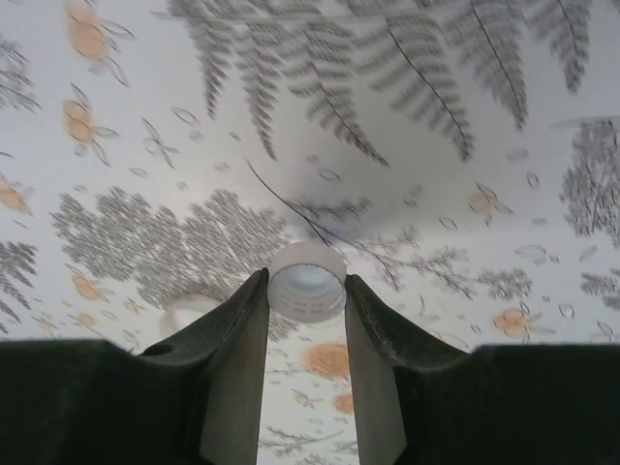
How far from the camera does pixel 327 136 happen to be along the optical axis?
141 mm

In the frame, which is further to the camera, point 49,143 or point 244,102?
point 49,143

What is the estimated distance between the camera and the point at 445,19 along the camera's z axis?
116 millimetres

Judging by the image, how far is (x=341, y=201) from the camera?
0.509 feet

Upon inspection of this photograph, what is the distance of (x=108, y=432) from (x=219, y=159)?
129mm

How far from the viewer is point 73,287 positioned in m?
0.209

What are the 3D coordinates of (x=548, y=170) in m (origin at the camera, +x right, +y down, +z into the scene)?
(0.085, -0.022, 0.136)

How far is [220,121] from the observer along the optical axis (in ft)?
0.474

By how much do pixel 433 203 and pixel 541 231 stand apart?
0.044 meters

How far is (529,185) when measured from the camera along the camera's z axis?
0.140 m

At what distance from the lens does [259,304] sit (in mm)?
113

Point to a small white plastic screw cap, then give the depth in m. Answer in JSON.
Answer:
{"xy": [307, 276], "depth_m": 0.148}

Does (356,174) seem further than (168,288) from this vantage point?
No

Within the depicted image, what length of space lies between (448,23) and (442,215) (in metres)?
0.068

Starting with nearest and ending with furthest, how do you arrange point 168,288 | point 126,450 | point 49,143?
point 126,450, point 49,143, point 168,288

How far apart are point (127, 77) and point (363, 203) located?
10.2cm

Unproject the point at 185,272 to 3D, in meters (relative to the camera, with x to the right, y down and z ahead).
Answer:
(-0.063, 0.021, 0.190)

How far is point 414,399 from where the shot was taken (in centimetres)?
5.1
